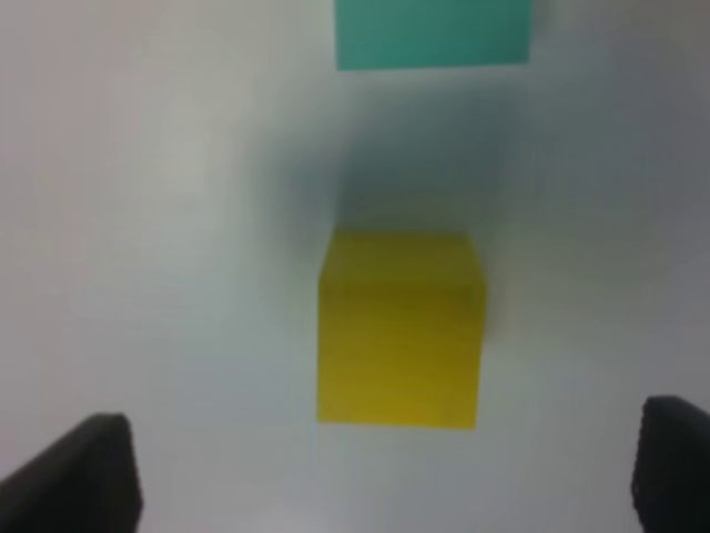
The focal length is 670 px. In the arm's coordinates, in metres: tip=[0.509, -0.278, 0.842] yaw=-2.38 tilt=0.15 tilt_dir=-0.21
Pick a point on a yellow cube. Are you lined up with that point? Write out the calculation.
Yellow cube: at (401, 328)
Spot straight below the gripper: (377, 342)
Offset right in the image: about 0.006 m
Offset up in the image: about 0.004 m
Image right, in the arm's axes = (cos(yaw), sin(yaw)) = (cos(-2.38), sin(-2.38)) = (-0.724, -0.690)
Image up, in the arm's axes = (-sin(yaw), cos(yaw)) = (0.690, -0.724)
Move = offset right * image right + offset up * image up = 0.006 * (-0.724, -0.690) + 0.004 * (0.690, -0.724) = (-0.002, -0.007) m
Target = tip + move = (0.509, -0.278) + (-0.002, -0.007) = (0.507, -0.285) m
Length of the move = sqrt((-0.002)^2 + (-0.007)^2) = 0.007 m
Lined up (within 0.02 m)? 0.007 < 0.02, so yes
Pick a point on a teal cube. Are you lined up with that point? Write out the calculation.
Teal cube: at (433, 31)
Spot straight below the gripper: (377, 342)
Offset right in the image: about 0.010 m
Offset up in the image: about 0.070 m
Image right, in the arm's axes = (cos(yaw), sin(yaw)) = (cos(-2.38), sin(-2.38)) = (-0.724, -0.690)
Image up, in the arm's axes = (-sin(yaw), cos(yaw)) = (0.690, -0.724)
Move = offset right * image right + offset up * image up = 0.010 * (-0.724, -0.690) + 0.070 * (0.690, -0.724) = (0.041, -0.058) m
Target = tip + move = (0.509, -0.278) + (0.041, -0.058) = (0.550, -0.336) m
Length of the move = sqrt(0.041^2 + (-0.058)^2) = 0.071 m
Lined up (within 0.02 m)? 0.071 >= 0.02, so no
